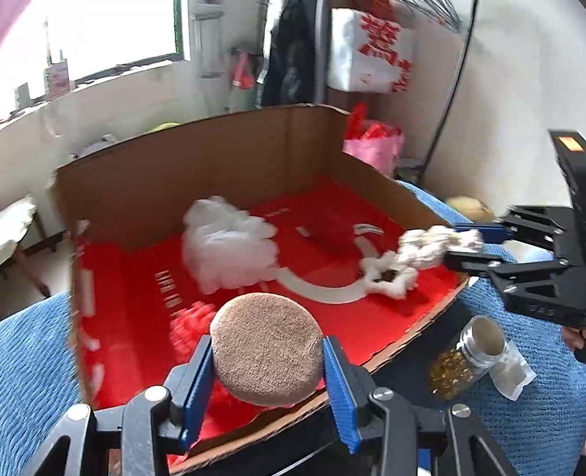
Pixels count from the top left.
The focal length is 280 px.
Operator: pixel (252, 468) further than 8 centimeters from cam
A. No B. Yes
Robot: B
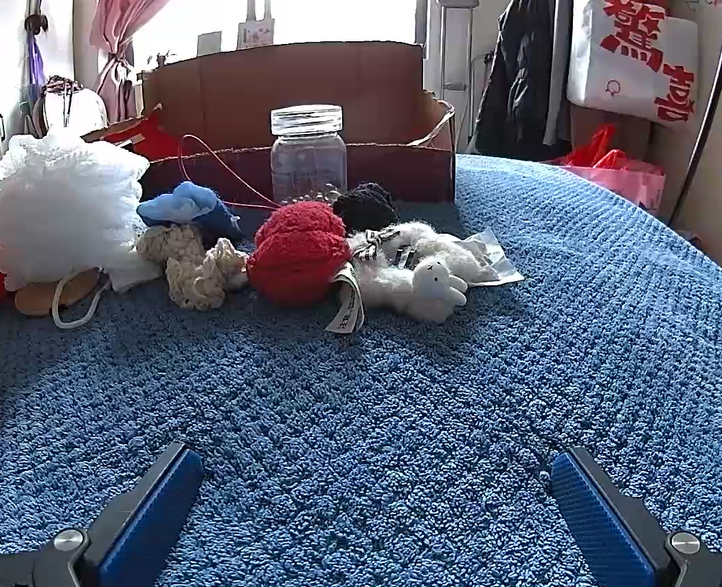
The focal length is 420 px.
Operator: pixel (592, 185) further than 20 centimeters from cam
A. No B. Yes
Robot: B
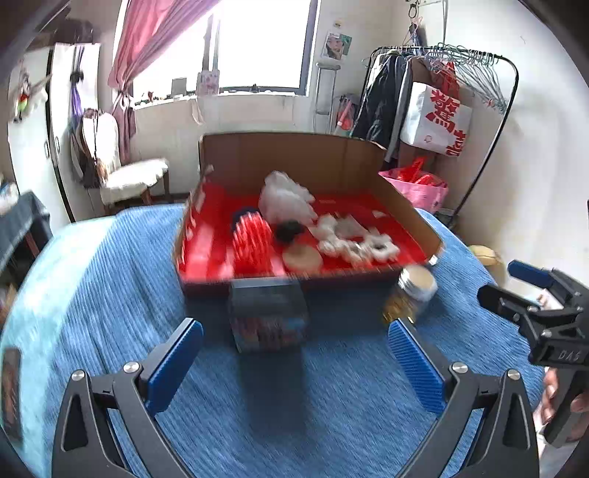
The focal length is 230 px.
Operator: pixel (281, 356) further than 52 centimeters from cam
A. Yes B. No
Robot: B
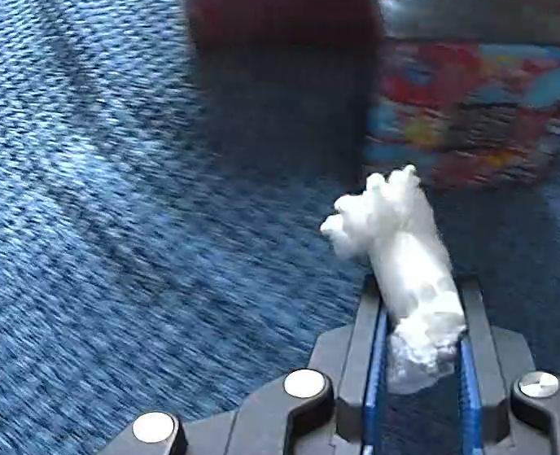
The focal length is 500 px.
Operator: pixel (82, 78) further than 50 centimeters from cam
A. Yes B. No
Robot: B
